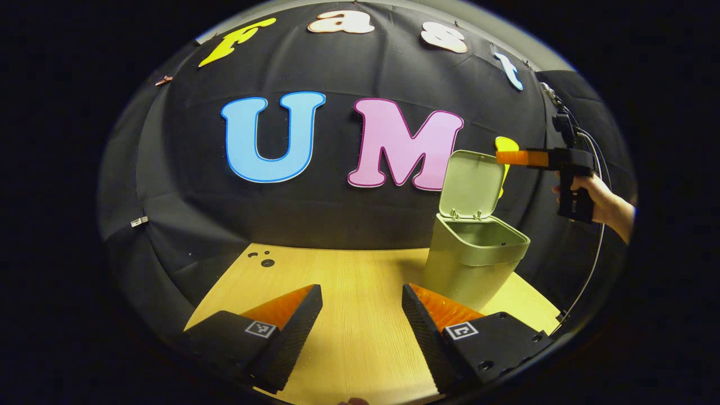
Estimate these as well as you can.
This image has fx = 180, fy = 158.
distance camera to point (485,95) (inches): 15.8
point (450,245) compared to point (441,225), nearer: point (450,245)
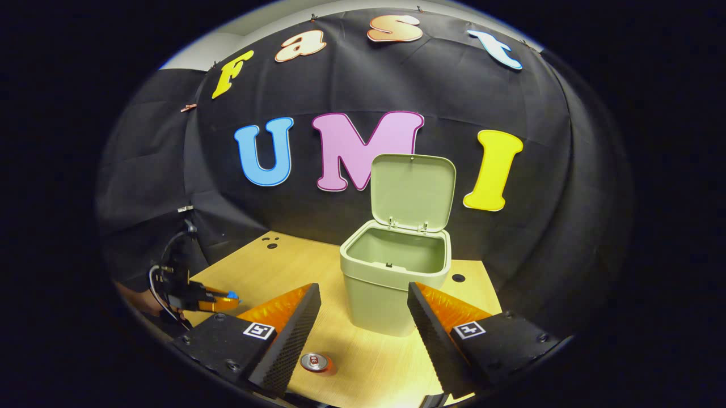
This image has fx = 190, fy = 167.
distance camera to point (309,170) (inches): 24.1
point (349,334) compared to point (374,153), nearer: point (349,334)
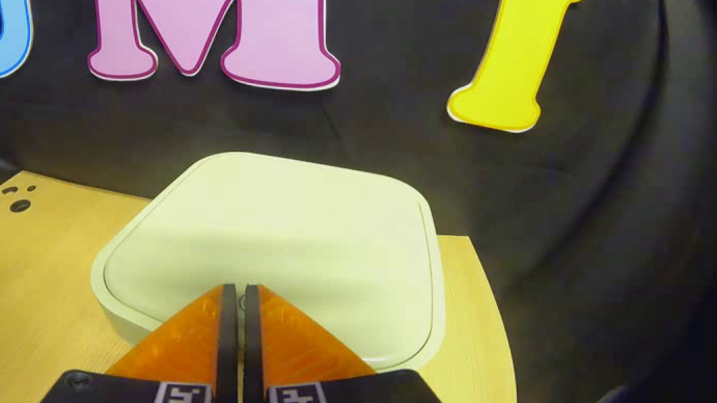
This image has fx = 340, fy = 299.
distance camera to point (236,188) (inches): 9.7
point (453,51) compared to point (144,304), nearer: point (144,304)
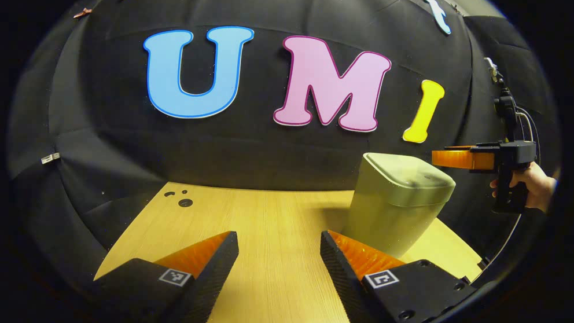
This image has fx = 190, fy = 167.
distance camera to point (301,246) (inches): 17.8
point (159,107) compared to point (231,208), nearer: point (159,107)
